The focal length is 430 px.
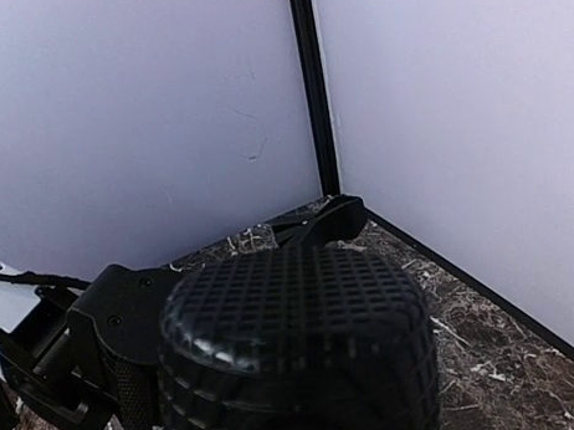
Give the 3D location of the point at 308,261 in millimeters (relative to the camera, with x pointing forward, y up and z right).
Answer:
(73, -8, 4)

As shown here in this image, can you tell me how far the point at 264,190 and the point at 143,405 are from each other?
70.3 cm

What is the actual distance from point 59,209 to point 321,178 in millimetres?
534

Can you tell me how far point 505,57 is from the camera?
41.4 centimetres

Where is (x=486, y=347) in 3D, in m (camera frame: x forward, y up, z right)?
(0.462, -0.159, 0.243)

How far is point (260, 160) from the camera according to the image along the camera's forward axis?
0.835 m

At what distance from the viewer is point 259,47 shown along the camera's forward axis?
2.439ft

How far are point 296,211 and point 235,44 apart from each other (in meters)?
0.355

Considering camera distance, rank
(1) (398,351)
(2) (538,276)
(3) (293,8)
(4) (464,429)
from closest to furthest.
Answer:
(1) (398,351)
(4) (464,429)
(2) (538,276)
(3) (293,8)

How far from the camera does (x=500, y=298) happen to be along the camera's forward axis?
1.740 ft

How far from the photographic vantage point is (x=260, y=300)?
0.062m

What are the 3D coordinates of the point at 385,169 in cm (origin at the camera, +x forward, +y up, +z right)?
(72.2, 7.9, 17.0)

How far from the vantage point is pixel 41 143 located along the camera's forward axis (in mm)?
627

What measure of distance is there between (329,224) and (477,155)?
0.918 ft

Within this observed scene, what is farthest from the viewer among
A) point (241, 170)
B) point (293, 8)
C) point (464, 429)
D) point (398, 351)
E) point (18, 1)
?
point (241, 170)

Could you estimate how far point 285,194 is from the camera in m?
0.890

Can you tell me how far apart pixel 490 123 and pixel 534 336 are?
271mm

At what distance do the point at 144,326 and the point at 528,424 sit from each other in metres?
0.401

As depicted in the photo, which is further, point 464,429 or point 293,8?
point 293,8

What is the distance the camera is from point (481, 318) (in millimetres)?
504

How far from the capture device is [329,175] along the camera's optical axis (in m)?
0.896

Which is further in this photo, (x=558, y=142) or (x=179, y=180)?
(x=179, y=180)
